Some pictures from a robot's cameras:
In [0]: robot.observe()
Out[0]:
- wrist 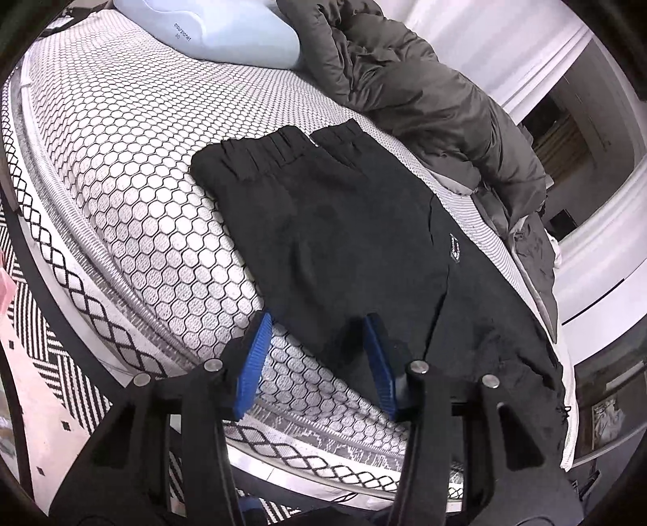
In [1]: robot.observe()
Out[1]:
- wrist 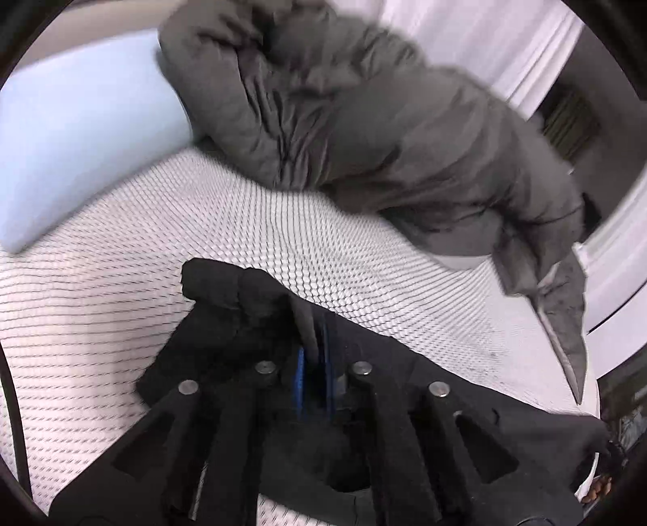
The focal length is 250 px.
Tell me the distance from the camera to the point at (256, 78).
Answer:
~358 mm.
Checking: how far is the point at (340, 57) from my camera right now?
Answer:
~386 mm.
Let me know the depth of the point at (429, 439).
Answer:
~52 mm.
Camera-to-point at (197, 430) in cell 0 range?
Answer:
~51 mm.
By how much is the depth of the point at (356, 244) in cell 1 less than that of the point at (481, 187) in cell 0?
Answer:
393 mm.
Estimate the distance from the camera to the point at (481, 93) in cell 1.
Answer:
~345 mm.
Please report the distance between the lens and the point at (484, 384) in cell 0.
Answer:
~67 mm.
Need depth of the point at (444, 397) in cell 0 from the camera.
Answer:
~64 mm.
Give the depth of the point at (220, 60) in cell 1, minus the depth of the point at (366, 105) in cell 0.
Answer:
-266 mm.
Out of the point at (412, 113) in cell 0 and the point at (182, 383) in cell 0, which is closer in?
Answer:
The point at (182, 383) in cell 0.
